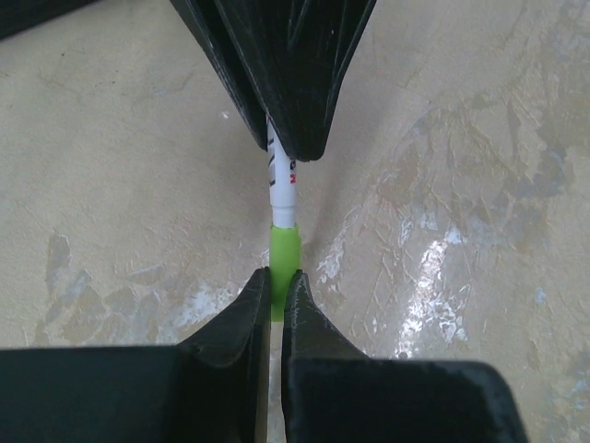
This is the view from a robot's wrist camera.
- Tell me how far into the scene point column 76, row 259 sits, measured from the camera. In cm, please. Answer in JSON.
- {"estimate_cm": 20.2}
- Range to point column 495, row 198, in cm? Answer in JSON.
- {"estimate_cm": 20.6}
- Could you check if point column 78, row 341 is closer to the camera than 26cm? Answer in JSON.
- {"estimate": true}
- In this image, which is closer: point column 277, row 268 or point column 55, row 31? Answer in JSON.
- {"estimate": "point column 277, row 268"}
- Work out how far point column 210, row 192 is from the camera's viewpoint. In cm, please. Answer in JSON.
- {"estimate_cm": 21.1}
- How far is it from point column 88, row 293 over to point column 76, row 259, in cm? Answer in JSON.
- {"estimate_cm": 2.1}
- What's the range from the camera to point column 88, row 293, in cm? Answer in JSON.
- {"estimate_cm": 19.7}
